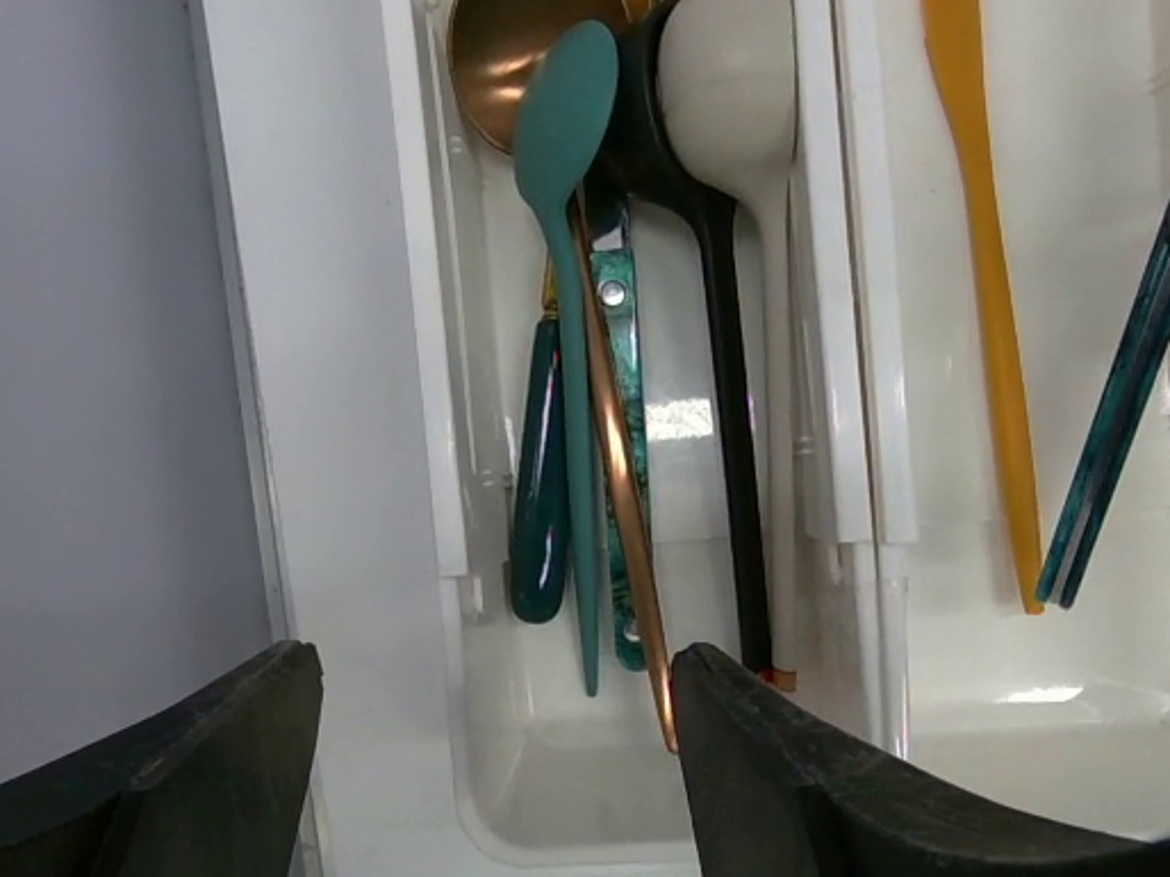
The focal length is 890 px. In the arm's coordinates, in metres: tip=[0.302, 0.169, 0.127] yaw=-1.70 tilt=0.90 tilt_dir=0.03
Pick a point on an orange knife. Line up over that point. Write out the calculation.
Orange knife: at (986, 338)
Going straight down, the gripper lands at: (577, 609)
Gap right in the image ~ 0.109 m
Gap up in the image ~ 0.072 m
Image right, in the arm's axes = (cos(yaw), sin(yaw)) = (cos(-1.70), sin(-1.70)) = (-0.129, -0.992)
Image up, in the arm's axes = (-sin(yaw), cos(yaw)) = (0.992, -0.129)
Move = gap right * image right + gap up * image up = 0.109 * (-0.129, -0.992) + 0.072 * (0.992, -0.129) = (0.057, -0.117) m
Target = tip + move = (0.302, 0.169) + (0.057, -0.117) = (0.359, 0.052) m
Distance to move = sqrt(0.057**2 + (-0.117)**2) = 0.130 m
Lined up already (within 0.02 m)? 0.130 >= 0.02, so no
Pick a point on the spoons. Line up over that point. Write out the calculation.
Spoons: at (577, 133)
Going straight down, the gripper lands at: (577, 609)
Gap right in the image ~ 0.006 m
Gap up in the image ~ 0.115 m
Image right, in the arm's axes = (cos(yaw), sin(yaw)) = (cos(-1.70), sin(-1.70)) = (-0.129, -0.992)
Image up, in the arm's axes = (-sin(yaw), cos(yaw)) = (0.992, -0.129)
Move = gap right * image right + gap up * image up = 0.006 * (-0.129, -0.992) + 0.115 * (0.992, -0.129) = (0.113, -0.021) m
Target = tip + move = (0.302, 0.169) + (0.113, -0.021) = (0.415, 0.148) m
Distance to move = sqrt(0.113**2 + (-0.021)**2) = 0.115 m
Lined up already (within 0.02 m)? 0.115 >= 0.02, so no
